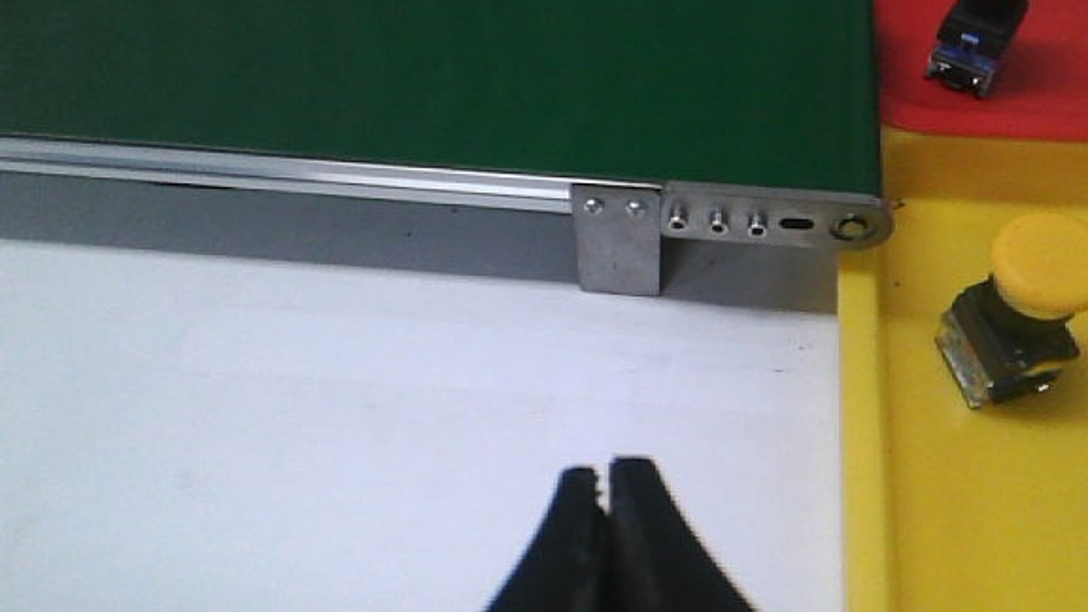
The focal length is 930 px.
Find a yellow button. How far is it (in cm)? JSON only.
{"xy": [1051, 261], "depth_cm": 29.6}
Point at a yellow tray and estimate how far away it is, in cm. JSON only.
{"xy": [1030, 531], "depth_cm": 32.5}
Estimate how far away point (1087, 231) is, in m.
0.301
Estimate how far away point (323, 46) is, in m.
0.375
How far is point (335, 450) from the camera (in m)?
0.354
